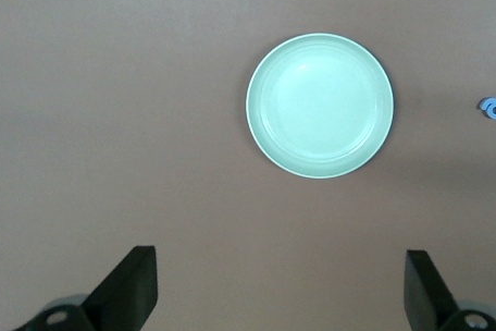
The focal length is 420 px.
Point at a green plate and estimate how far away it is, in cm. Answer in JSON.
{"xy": [319, 107], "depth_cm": 59.5}
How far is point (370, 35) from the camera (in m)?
0.581
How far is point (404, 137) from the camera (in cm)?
60.2
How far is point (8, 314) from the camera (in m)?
0.666
